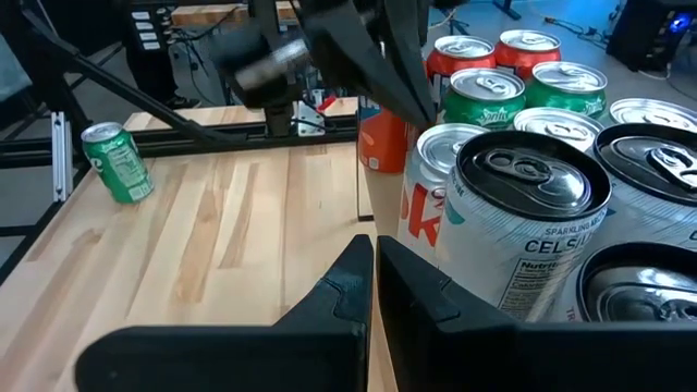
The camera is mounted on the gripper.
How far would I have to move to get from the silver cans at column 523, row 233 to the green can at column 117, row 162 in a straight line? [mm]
About 571 mm

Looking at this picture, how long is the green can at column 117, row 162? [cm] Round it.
About 13 cm

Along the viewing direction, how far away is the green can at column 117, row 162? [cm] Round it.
About 52 cm

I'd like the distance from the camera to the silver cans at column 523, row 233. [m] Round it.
About 0.12 m

